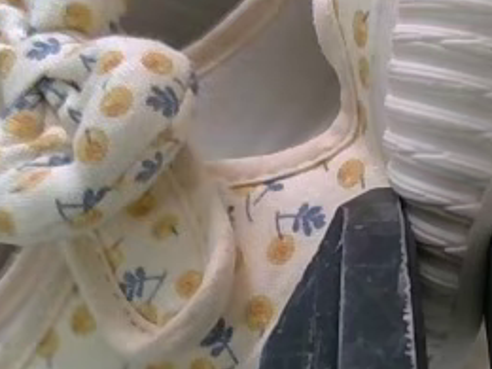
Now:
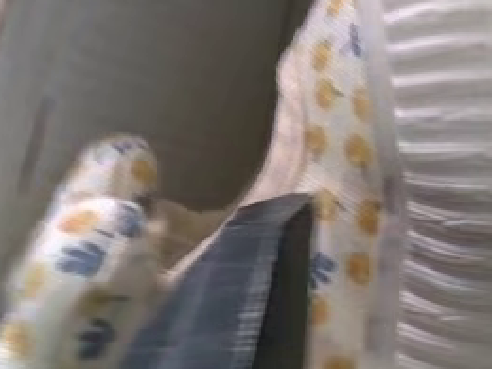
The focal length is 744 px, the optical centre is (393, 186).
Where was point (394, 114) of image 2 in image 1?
moved
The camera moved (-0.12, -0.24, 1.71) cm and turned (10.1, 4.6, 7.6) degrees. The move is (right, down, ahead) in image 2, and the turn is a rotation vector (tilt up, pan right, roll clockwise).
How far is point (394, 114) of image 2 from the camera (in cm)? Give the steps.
In image 1: it moved, so can't triangulate
Depth ~ 10.5 cm
